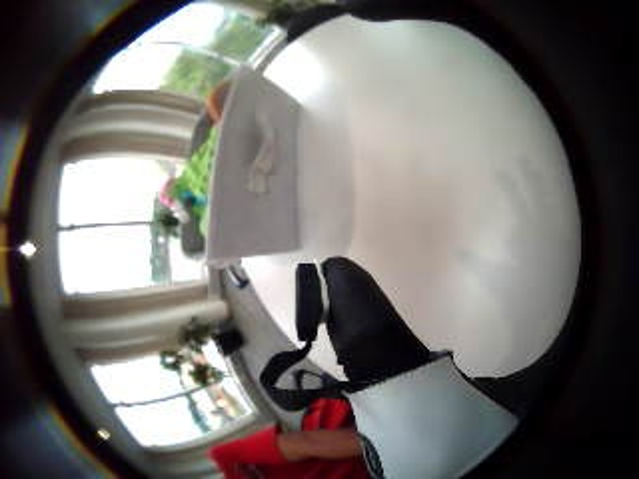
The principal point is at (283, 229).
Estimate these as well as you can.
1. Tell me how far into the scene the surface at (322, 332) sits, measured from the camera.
roughly 22.8cm
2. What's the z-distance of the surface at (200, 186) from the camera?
roughly 22.2cm
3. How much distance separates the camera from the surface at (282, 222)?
roughly 24.2cm
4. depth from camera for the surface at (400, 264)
roughly 15.7cm
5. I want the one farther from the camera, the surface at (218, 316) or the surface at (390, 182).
the surface at (218, 316)
